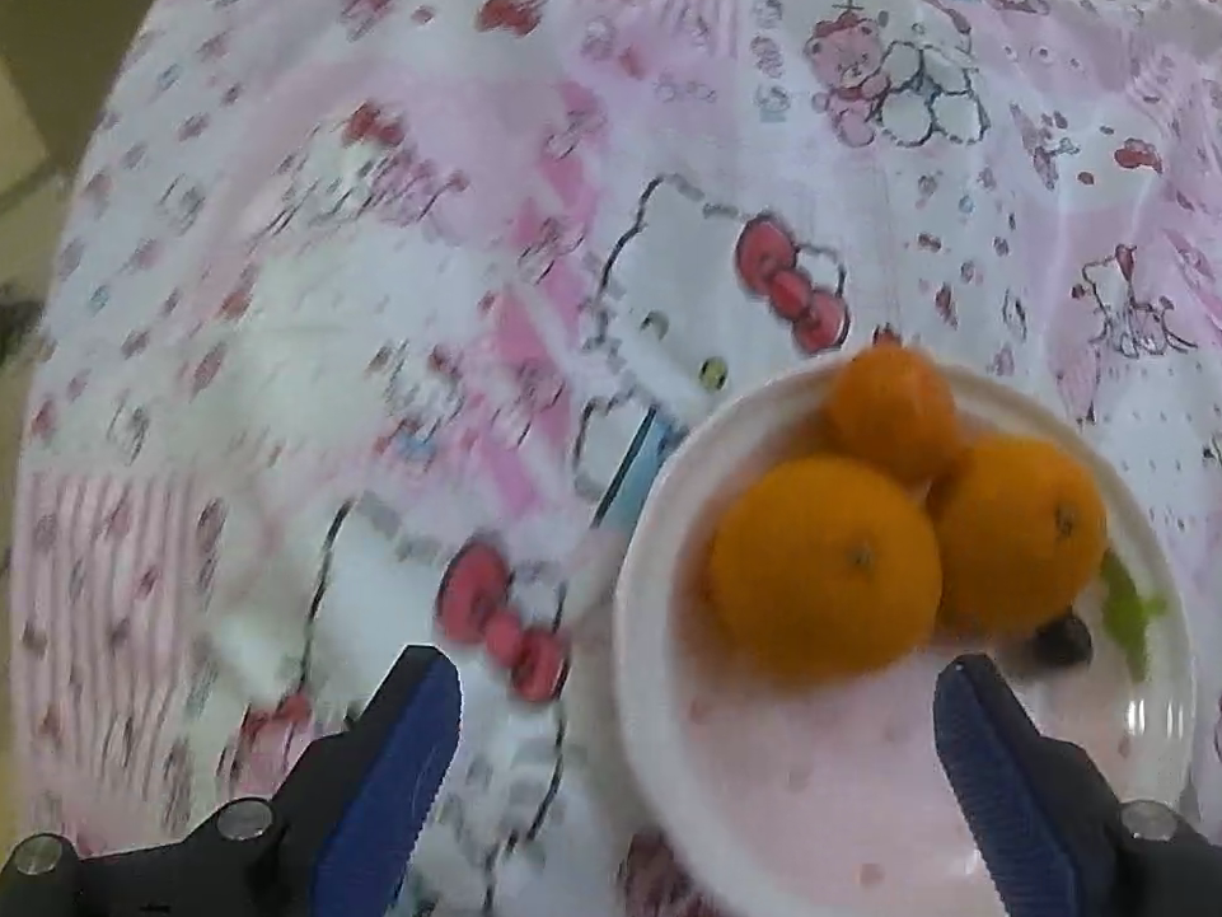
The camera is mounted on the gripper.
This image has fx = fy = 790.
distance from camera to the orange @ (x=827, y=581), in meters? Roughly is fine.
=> Close to 0.19 meters.
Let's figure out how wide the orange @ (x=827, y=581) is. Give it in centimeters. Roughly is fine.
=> 6 centimeters or so.
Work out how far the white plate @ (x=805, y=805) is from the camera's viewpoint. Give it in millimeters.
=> Its depth is about 211 millimeters.
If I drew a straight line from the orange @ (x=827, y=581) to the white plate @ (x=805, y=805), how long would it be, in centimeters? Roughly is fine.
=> My estimate is 7 centimeters.
